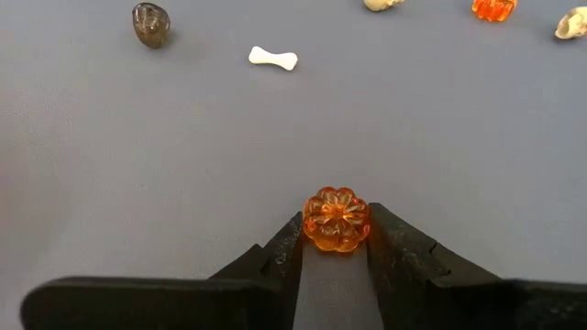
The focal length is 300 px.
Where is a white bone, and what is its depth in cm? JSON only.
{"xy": [273, 60], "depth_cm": 12.9}
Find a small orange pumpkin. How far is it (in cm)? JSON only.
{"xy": [335, 220], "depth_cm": 9.1}
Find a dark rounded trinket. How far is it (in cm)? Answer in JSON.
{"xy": [150, 24], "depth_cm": 13.0}
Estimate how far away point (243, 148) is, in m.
0.108
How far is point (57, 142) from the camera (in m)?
0.109
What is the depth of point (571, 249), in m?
0.090
